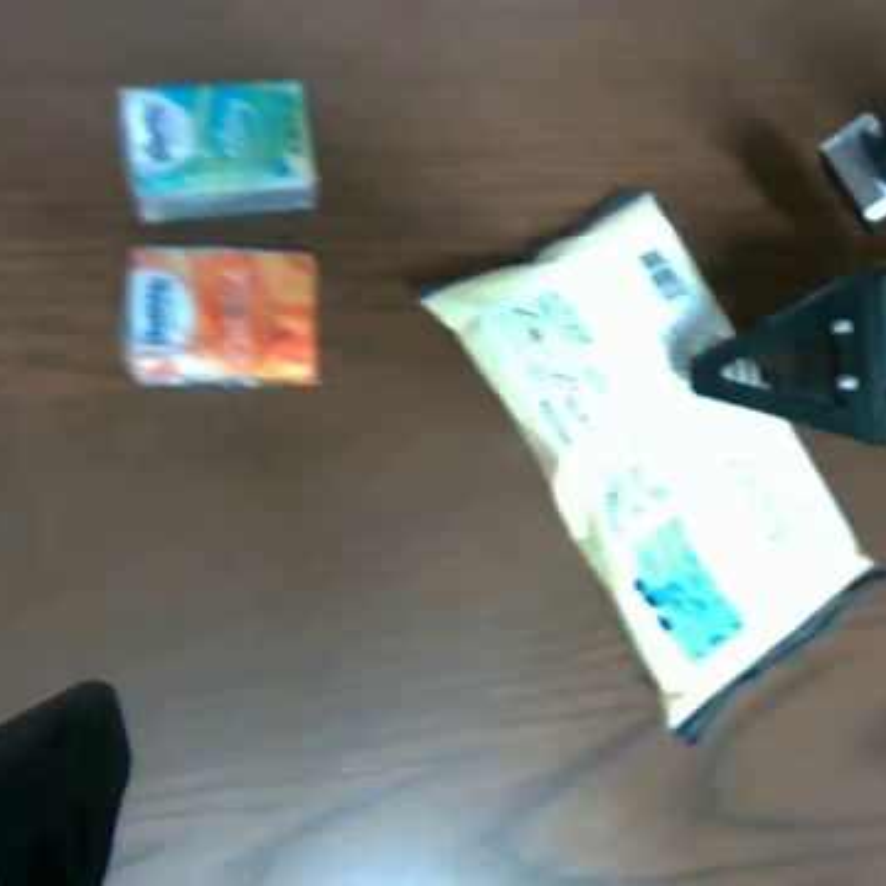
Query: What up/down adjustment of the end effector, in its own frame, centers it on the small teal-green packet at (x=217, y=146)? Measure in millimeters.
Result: 38 millimeters up
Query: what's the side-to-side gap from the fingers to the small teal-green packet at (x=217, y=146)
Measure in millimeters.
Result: 121 millimeters to the left
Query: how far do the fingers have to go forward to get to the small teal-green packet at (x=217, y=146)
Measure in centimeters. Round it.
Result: about 28 centimeters
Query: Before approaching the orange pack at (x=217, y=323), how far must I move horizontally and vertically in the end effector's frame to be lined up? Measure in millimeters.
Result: 116 millimeters to the left, then 26 millimeters down
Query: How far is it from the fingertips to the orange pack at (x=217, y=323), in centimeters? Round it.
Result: about 27 centimeters
